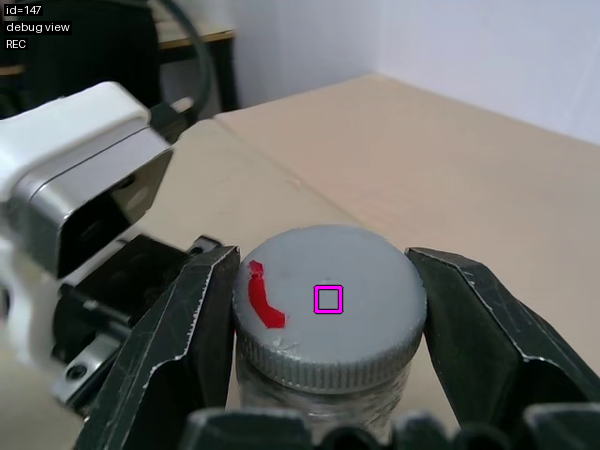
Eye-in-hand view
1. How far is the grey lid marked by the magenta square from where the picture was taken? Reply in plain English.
It's 0.082 meters away.
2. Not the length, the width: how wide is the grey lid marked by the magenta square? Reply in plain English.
About 0.043 meters.
